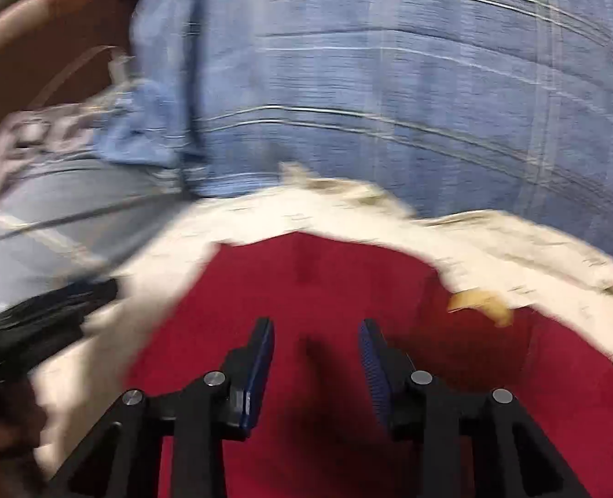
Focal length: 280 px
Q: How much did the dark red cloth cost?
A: I can't tell the cloth's price from a photo.
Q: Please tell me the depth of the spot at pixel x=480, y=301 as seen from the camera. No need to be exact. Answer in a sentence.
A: The spot at pixel x=480, y=301 is at a depth of 18 cm.
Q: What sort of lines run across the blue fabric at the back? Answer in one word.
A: Stitching
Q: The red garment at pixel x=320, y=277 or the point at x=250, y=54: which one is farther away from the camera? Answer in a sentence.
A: Depth comparison of the red garment at pixel x=320, y=277 and the point at x=250, y=54: the farther is the point at x=250, y=54.
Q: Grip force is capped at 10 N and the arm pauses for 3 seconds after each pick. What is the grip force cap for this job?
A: The grip force is capped at 10 N.
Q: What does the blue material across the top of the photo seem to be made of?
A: Denim fabric
